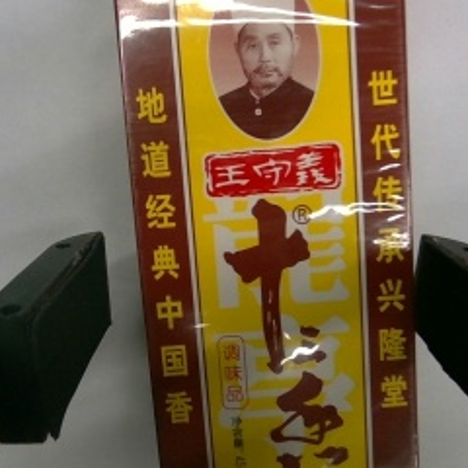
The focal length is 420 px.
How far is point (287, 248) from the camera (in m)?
0.08
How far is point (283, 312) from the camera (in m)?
0.08
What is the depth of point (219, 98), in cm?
7.3
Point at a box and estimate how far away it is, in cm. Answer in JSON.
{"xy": [264, 80], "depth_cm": 7.3}
